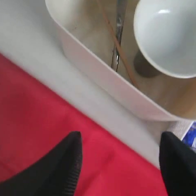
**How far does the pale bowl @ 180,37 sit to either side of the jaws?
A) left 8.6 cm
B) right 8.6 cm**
B

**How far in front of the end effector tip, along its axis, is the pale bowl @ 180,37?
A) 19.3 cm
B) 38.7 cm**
A

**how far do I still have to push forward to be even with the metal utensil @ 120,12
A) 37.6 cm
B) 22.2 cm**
B

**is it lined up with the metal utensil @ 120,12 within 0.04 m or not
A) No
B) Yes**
A

